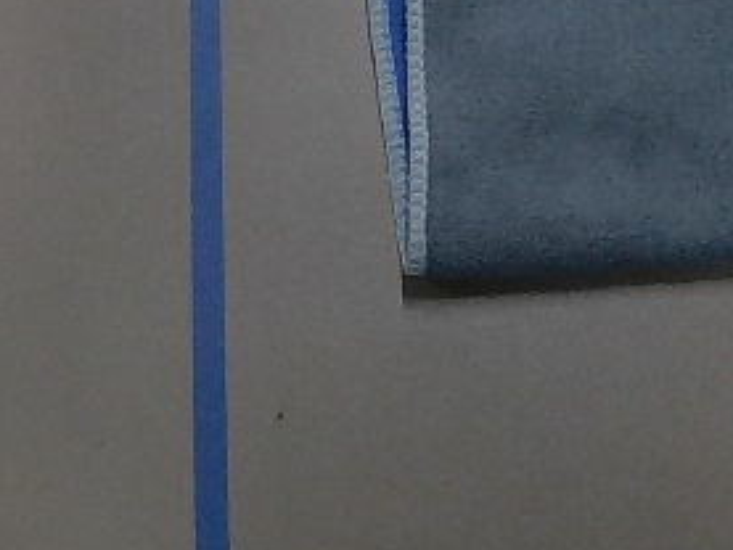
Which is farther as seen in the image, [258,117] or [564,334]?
[258,117]

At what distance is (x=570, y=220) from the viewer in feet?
1.159

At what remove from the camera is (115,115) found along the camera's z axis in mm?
384

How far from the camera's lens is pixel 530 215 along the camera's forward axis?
13.90 inches

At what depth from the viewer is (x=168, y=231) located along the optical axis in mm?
372

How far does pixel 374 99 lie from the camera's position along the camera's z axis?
0.380 meters

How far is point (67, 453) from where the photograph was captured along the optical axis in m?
0.355

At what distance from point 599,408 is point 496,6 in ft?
0.405

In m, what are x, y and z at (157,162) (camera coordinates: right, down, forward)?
(-0.065, -0.035, 0.379)

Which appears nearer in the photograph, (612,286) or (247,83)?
(612,286)

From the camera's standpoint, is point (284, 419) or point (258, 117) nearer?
point (284, 419)

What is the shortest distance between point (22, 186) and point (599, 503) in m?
0.198

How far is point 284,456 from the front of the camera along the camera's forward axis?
35.2 centimetres

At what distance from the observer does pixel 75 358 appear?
0.363m

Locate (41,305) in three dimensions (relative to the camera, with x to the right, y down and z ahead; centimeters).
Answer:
(-10.0, 0.9, 36.8)

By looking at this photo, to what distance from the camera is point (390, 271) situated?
1.197 ft

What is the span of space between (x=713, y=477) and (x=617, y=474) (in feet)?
0.082

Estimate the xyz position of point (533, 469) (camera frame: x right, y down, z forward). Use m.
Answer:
(0.046, 0.054, 0.347)

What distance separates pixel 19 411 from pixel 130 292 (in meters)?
0.049

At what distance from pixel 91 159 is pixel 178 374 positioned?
76 mm

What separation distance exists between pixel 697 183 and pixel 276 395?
5.27 inches
